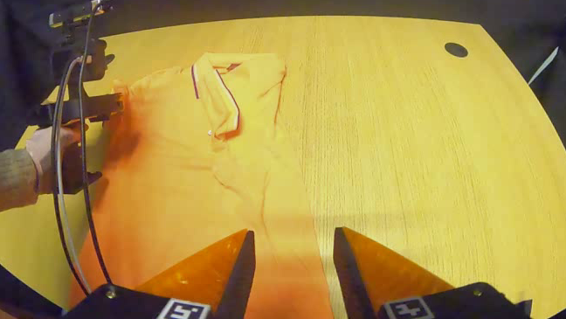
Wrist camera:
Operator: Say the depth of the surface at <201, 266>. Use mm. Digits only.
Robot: 115
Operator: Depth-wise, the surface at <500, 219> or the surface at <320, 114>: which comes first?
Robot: surface at <500, 219>
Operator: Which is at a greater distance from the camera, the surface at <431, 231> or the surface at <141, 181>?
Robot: surface at <141, 181>
